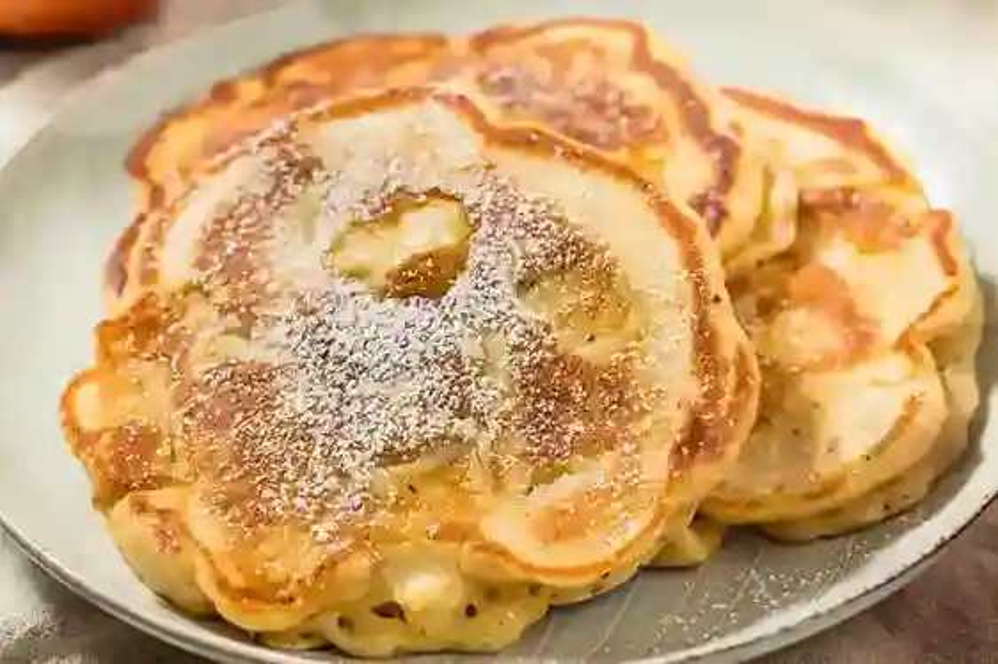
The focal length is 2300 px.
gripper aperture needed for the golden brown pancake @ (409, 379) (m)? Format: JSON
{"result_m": 0.120}
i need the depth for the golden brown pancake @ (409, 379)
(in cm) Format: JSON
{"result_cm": 41.0}
